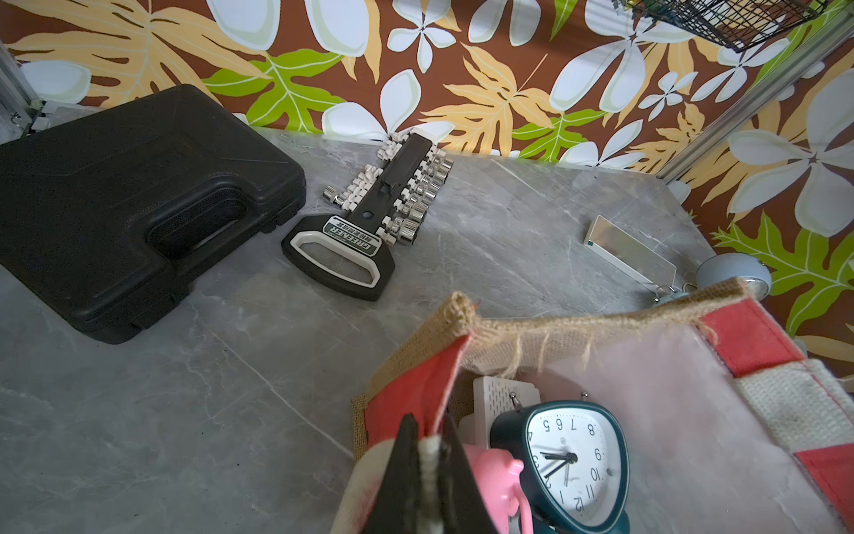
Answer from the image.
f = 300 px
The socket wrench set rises 2.1 centimetres from the table.
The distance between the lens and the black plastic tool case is 25.4 centimetres.
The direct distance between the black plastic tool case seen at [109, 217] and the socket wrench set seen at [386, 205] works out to 27.1 centimetres.
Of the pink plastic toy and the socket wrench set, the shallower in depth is the pink plastic toy.
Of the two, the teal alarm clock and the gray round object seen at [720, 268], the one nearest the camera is the teal alarm clock.
